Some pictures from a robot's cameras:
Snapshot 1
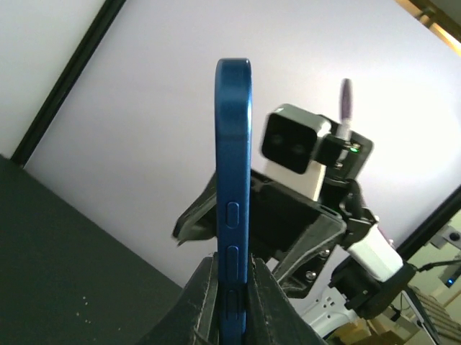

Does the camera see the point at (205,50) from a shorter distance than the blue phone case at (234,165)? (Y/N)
N.
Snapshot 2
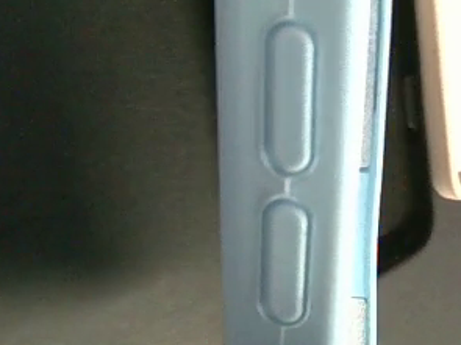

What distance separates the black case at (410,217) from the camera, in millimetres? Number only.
223
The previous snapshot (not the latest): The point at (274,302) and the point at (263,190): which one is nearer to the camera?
point at (274,302)
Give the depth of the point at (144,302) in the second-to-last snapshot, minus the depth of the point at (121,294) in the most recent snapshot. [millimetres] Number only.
506
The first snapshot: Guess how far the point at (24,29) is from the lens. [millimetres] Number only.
572
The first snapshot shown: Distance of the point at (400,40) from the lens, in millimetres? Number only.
700
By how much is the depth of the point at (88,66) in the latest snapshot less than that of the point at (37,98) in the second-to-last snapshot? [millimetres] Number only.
587
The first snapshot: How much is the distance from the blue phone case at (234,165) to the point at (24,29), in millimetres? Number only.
725
